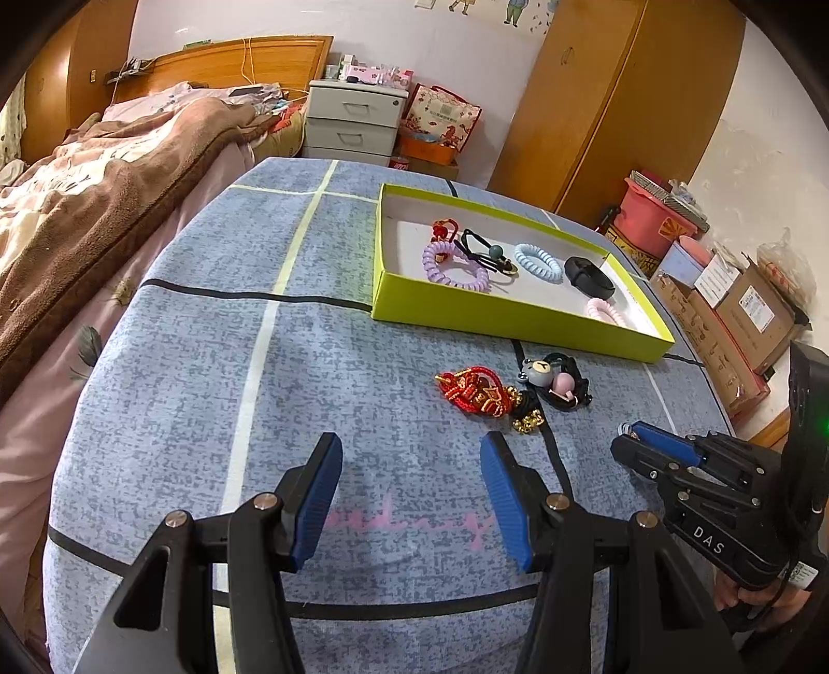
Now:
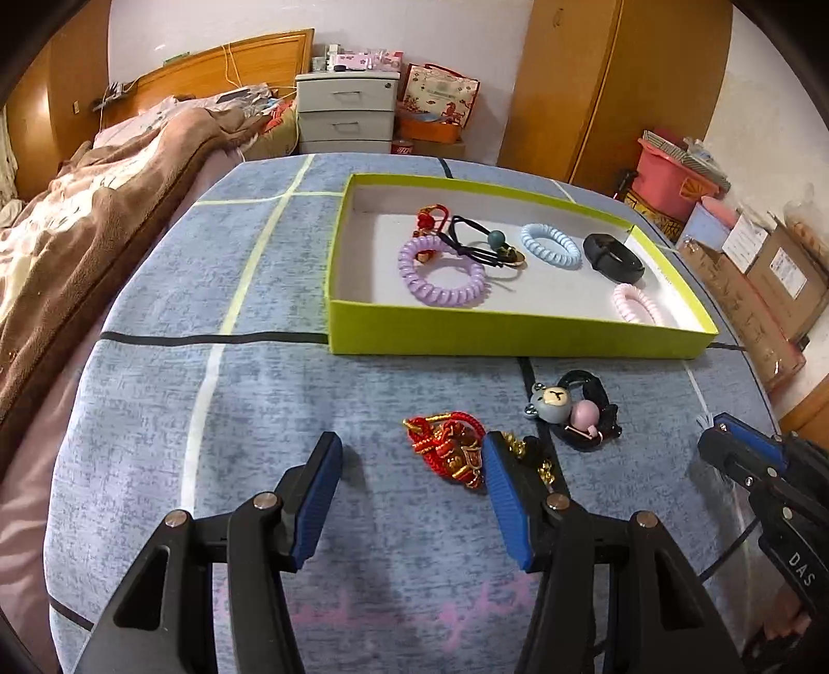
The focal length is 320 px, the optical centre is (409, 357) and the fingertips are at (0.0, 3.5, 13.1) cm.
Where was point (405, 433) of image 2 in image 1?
[433, 380]
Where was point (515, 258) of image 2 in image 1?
[510, 269]
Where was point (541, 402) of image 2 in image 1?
[530, 370]
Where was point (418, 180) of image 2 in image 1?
[434, 197]
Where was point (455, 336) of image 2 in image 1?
[467, 317]
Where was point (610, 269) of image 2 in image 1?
[586, 286]
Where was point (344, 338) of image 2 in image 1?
[386, 305]
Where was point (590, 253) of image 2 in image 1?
[570, 272]
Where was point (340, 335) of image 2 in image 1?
[383, 302]
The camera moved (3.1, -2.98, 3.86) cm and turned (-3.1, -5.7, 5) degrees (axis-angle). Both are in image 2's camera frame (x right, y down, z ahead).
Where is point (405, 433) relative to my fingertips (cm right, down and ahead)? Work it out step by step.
Same point in image 1: (433, 380)
Lens distortion: small
Without the rotation = (433, 380) rotated by (3.1, 5.7, -5) degrees = (466, 359)
Disparity in y = 359 - 433 = -74 px
Pixels from centre = 359 - 357 = 2 px
Depth = (focal length * move down - pixels from centre * move ahead) / disparity = (320 * (-2.98) - 2 * 3.86) / (-74) = (-953.6 - 7.72) / (-74) = -961.32 / (-74) = 13.0 cm
Right of the camera = (x - centre x) * depth / focal length = (405 - 409) * 13.0 / 320 = -0.2 cm
Down from the camera = (y - centre y) * depth / focal length = (433 - 357) * 13.0 / 320 = 3.1 cm
From the fingertips = (right, down, depth) - fingertips = (-0.2, 3.1, 13.0) - (0.0, 3.5, 13.1) = (-0.2, -0.4, -0.1) cm
Between the fingers? yes
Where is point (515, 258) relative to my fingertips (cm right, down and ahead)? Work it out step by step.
Same point in image 1: (510, 269)
Lens distortion: small
Without the rotation = (510, 269) rotated by (3.1, 5.7, -5) degrees = (539, 236)
Disparity in x = 539 - 515 = 24 px
Pixels from centre = 539 - 409 = 130 px
Depth = (focal length * move right - pixels from centre * move ahead) / disparity = (320 * 3.1 - 130 * 3.86) / 24 = (992 - 501.8) / 24 = 490.2 / 24 = 20.4 cm
Right of the camera: about 7.3 cm
Down from the camera: about -6.7 cm
From the fingertips = (right, down, depth) - fingertips = (7.3, -6.7, 20.4) - (0.0, 3.5, 13.1) = (7.3, -10.2, 7.3) cm
Between the fingers? no
